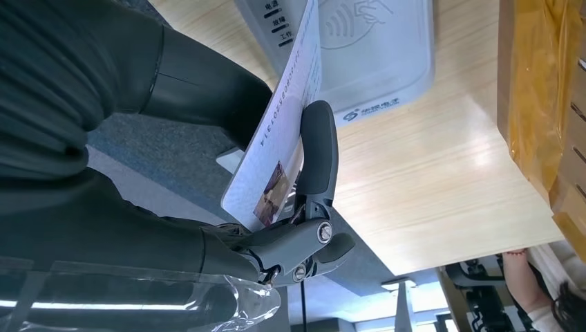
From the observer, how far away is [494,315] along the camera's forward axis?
1571mm

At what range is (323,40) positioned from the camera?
0.149m

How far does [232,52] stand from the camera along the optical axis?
0.617ft

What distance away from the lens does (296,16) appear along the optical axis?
0.145m

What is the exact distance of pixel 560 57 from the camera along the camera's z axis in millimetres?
138

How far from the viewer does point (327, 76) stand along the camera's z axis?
0.167 m

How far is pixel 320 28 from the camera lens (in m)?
0.144
